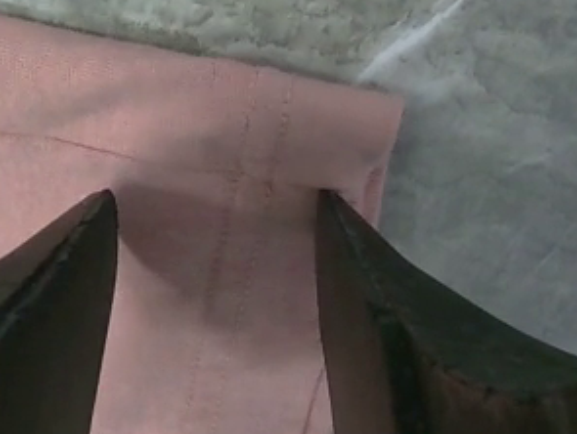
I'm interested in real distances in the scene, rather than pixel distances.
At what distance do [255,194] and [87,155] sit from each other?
0.034 meters

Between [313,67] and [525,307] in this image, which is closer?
[313,67]

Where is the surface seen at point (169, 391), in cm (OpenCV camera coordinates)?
(-2.6, 3.7, 17.0)

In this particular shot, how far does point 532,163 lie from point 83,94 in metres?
0.086

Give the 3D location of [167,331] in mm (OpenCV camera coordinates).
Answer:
(-26, 24, 164)

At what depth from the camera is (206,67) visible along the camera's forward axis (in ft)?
0.457

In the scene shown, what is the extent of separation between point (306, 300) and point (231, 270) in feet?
0.053

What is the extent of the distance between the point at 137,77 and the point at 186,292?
4.6 cm

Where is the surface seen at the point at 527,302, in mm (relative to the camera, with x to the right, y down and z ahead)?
(48, 17, 162)

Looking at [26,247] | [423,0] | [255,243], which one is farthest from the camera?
[255,243]

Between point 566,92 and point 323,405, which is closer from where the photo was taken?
point 566,92

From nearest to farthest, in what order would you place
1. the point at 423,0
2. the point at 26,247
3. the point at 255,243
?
the point at 26,247
the point at 423,0
the point at 255,243

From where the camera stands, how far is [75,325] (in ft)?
0.374

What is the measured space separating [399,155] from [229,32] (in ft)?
0.131

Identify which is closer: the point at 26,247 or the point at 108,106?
the point at 26,247

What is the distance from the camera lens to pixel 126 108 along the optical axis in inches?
5.61

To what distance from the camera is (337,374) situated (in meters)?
0.119

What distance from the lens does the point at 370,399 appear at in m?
0.088

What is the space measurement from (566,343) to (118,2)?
0.373 feet

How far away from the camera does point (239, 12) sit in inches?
5.33

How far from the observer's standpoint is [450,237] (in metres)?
0.156

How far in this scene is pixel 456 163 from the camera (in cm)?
14.8

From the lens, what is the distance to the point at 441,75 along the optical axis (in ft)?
0.459
